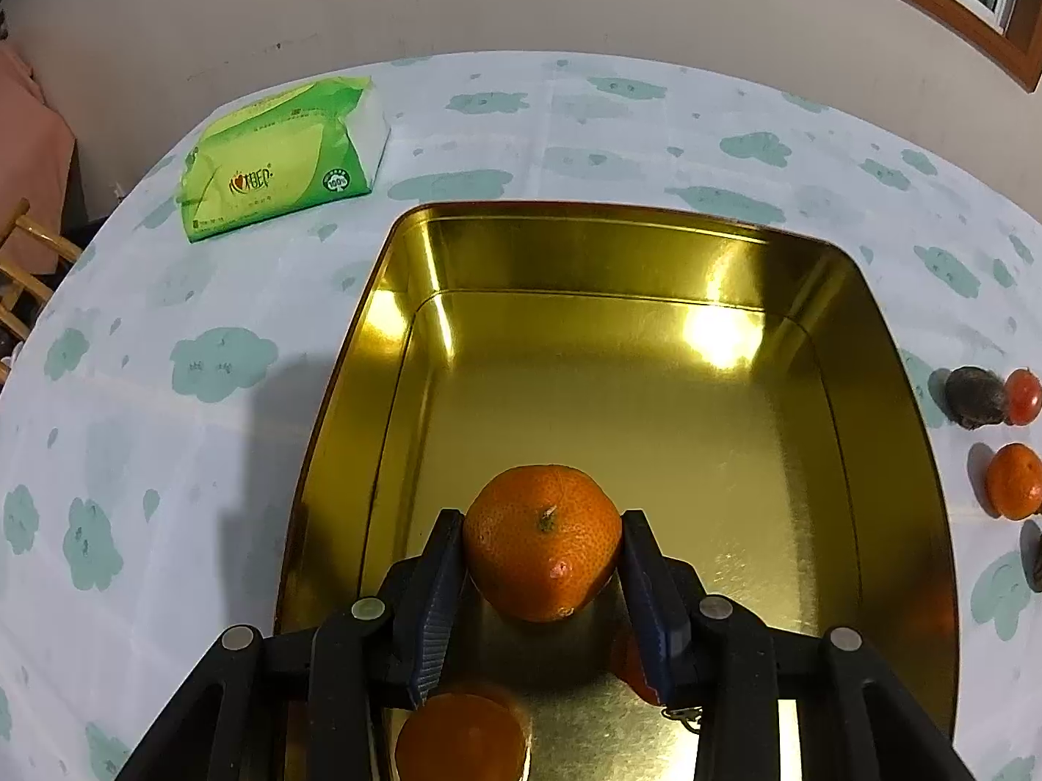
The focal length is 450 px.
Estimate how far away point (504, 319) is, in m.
0.180
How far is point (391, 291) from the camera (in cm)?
14.3
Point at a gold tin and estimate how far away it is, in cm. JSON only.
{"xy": [619, 318], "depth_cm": 18.1}
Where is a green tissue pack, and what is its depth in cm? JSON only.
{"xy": [280, 157], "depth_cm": 18.9}
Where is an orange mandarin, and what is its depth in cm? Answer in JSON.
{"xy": [541, 541], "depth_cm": 9.9}
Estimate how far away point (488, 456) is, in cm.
15.4
